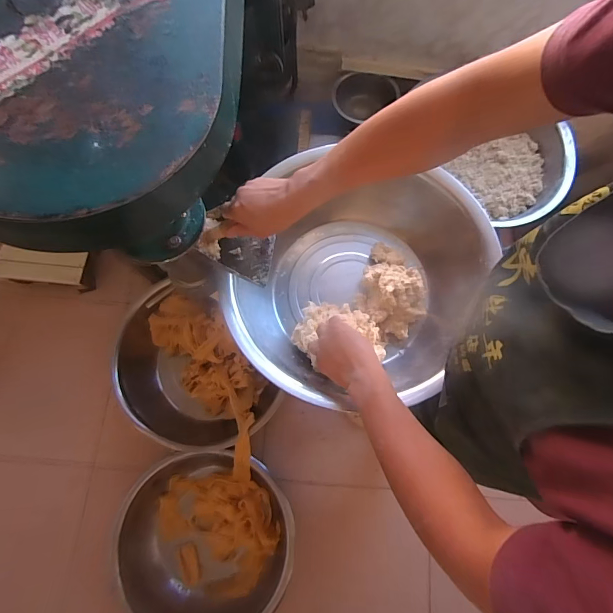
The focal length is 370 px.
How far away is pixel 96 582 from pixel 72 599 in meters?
0.093

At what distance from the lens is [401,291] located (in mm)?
672

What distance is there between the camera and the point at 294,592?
1.302 metres

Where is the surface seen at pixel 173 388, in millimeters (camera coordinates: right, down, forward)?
(-471, 292, 1319)

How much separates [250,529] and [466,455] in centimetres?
99.9

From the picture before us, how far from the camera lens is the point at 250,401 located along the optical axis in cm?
129.7

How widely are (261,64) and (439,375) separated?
64.2cm

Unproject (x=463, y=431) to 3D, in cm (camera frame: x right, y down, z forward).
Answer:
(20.3, 16.2, 48.0)

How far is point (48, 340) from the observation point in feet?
5.405

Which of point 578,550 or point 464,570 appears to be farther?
point 464,570

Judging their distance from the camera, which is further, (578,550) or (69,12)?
(69,12)

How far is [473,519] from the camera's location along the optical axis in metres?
0.330

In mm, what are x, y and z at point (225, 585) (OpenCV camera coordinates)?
(-266, 912, 1216)

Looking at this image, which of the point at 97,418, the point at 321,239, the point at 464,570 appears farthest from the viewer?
the point at 97,418

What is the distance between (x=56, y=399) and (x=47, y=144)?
156.9 centimetres

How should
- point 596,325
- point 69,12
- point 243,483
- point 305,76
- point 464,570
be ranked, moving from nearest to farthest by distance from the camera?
point 596,325, point 464,570, point 69,12, point 305,76, point 243,483

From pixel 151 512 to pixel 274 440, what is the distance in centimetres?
46.4

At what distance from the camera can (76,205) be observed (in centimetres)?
29.7

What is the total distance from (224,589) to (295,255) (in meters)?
1.133

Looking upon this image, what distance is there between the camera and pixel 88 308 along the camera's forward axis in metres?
1.775

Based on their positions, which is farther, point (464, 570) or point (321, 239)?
point (321, 239)

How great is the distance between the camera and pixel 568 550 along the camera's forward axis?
24.2cm

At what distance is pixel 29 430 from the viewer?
55.67 inches
